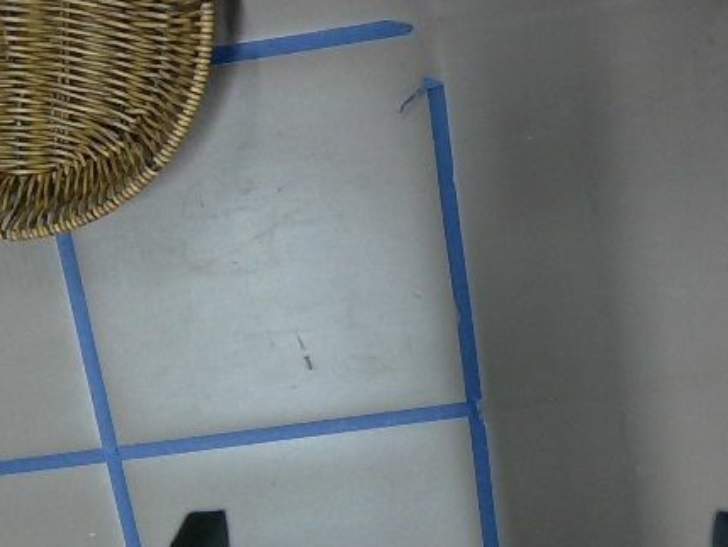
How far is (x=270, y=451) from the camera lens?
0.509 metres

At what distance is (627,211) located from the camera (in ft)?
1.534

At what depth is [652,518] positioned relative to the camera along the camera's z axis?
505 mm

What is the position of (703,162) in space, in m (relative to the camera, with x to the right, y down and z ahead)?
(0.200, -0.066, 0.459)

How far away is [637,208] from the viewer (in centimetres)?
46.7

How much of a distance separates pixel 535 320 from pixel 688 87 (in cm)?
16.3

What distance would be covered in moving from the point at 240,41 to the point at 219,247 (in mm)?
122

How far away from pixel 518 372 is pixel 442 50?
202 millimetres

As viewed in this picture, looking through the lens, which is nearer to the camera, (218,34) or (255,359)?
(218,34)

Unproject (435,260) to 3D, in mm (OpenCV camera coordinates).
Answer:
(44, -8, 480)

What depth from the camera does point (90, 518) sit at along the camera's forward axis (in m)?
0.524

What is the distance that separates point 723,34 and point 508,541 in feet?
1.110

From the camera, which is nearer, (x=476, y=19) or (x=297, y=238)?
(x=476, y=19)

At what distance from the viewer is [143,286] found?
1.613 feet

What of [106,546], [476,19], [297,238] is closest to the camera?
[476,19]

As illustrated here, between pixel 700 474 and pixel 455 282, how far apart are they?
7.94 inches

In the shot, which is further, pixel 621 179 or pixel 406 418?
pixel 406 418

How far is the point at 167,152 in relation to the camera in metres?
0.433

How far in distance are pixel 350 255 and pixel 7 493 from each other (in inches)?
10.91

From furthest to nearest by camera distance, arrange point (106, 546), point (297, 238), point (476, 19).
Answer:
point (106, 546), point (297, 238), point (476, 19)

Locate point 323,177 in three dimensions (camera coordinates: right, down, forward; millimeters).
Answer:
(-24, -58, 473)

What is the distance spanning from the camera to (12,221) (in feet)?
1.477

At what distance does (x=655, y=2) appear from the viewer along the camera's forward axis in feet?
1.456
